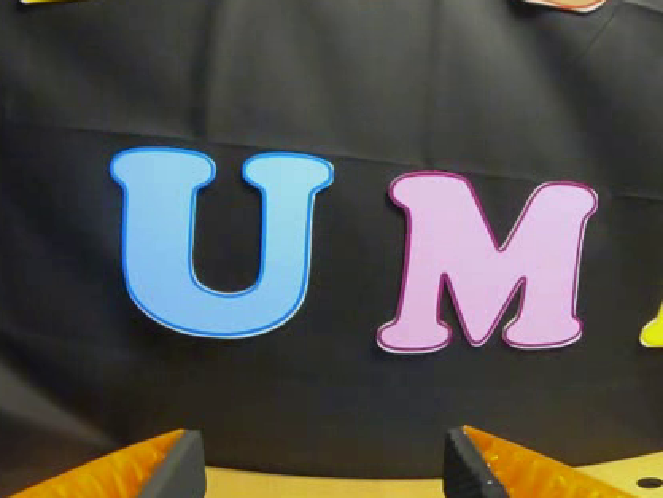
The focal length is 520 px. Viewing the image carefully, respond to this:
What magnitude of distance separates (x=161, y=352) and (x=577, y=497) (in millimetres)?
767

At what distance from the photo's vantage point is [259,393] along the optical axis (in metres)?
0.803

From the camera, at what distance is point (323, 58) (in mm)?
736

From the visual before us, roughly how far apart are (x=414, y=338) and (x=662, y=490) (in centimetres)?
60.1

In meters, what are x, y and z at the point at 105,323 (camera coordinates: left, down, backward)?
(0.363, 0.143, -0.758)

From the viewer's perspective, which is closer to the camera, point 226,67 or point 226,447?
point 226,67

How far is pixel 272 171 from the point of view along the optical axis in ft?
2.388

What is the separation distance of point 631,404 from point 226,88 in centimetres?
97.5

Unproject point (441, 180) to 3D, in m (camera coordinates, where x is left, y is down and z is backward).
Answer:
(-0.167, -0.117, -0.754)

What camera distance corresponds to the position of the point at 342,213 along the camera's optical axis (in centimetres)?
75.2

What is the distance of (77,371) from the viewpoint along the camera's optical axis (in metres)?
0.776

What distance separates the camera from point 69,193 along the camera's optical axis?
713 millimetres

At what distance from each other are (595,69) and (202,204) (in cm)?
71.5

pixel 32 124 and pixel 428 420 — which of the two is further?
pixel 428 420

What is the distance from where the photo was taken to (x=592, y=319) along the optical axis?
0.793m

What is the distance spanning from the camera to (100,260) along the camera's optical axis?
732 mm

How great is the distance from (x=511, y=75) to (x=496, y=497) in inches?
31.56

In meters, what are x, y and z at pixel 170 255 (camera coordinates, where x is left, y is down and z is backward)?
(0.240, 0.013, -0.733)

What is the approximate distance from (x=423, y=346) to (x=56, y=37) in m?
0.837

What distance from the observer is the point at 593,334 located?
797 millimetres
